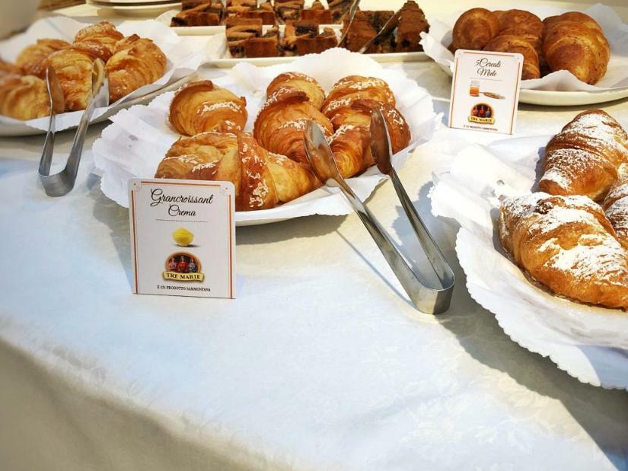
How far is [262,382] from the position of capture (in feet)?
2.06

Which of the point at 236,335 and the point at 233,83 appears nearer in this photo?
the point at 236,335

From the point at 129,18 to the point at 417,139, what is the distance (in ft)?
2.06

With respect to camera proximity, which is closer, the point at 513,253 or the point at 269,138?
the point at 513,253

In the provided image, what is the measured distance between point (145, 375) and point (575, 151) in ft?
1.76

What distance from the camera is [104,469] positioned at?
0.67 metres

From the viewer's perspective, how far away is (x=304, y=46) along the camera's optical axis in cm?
136

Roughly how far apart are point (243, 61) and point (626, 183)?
0.74 metres

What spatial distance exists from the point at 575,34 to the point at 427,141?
0.40 metres

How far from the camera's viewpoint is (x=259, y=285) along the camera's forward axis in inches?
30.1

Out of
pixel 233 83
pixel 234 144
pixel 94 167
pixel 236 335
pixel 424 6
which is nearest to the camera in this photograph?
pixel 236 335

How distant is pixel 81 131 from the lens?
1.00 meters

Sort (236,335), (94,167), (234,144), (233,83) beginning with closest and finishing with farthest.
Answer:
(236,335)
(234,144)
(94,167)
(233,83)

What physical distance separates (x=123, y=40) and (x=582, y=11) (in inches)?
32.3

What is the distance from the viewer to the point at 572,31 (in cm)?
120

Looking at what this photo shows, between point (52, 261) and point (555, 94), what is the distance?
80 centimetres

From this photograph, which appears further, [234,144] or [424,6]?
[424,6]

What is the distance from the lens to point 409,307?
0.72 m

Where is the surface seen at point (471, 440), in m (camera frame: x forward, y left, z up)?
(0.55, -0.12, -0.16)

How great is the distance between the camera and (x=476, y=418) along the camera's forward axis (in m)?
0.57

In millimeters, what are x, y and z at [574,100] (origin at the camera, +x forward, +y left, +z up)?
(1156, -425, 222)

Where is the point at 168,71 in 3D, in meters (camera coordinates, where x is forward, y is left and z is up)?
(1.23, 0.24, 0.27)

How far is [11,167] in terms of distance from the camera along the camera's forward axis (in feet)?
3.32
